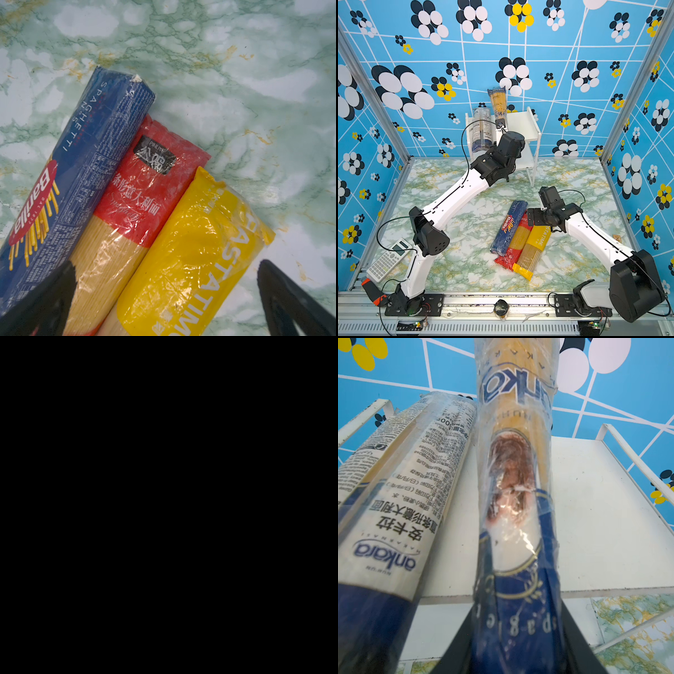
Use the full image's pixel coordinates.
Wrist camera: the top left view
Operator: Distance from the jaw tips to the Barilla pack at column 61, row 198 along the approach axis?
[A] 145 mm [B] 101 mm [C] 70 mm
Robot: [C]
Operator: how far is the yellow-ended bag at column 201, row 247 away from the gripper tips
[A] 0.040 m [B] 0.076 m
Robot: [B]
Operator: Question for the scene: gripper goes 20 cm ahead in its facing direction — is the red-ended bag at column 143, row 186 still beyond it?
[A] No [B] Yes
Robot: [A]
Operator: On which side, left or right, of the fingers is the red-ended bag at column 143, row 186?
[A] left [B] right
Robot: [A]
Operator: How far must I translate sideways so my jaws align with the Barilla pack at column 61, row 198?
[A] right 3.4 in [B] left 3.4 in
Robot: [B]
